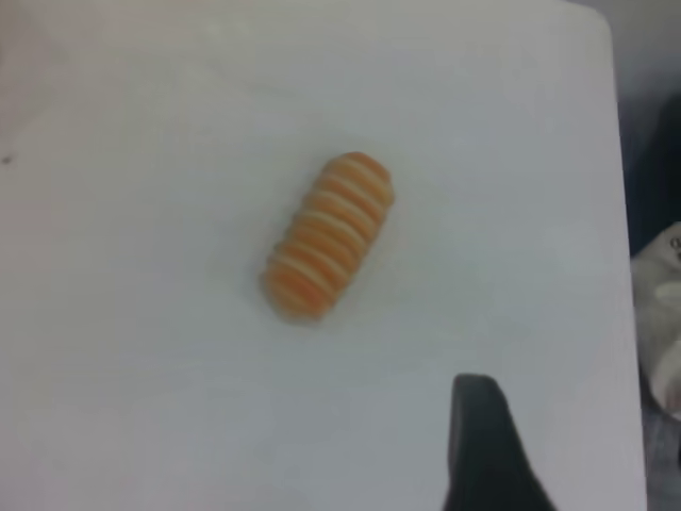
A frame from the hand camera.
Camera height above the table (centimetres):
44.9
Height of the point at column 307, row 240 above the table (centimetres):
4.2
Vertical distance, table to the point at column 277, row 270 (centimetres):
3.7
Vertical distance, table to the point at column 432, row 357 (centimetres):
0.0
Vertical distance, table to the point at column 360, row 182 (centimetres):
3.9
